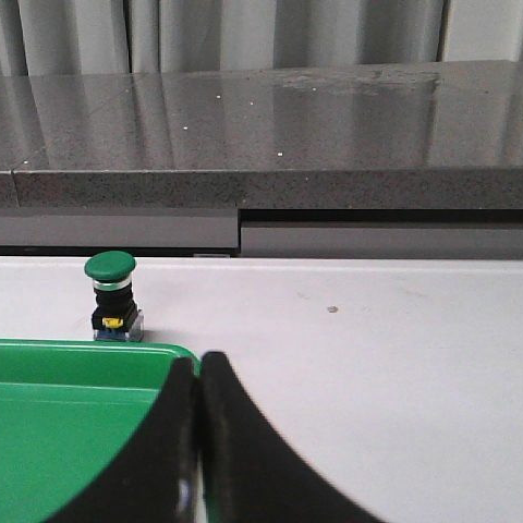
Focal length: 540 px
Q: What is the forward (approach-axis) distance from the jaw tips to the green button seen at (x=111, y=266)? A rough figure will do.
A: 27cm
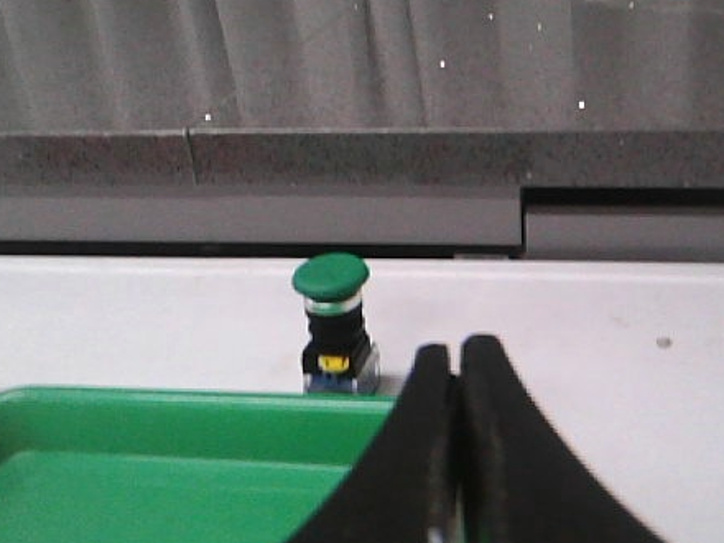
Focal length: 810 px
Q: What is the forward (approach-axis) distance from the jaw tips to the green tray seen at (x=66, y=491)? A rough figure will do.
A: 20cm
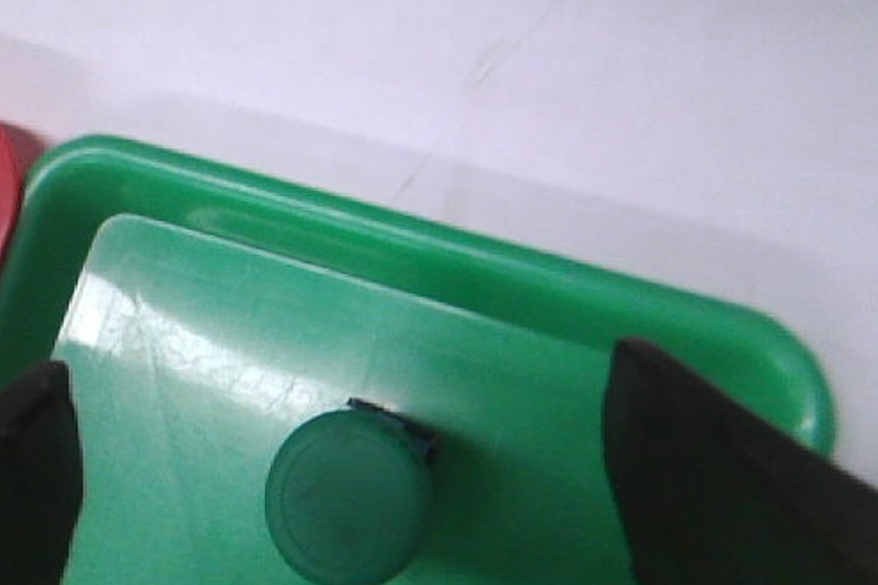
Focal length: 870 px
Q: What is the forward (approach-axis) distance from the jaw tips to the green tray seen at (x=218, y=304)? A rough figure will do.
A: 16cm
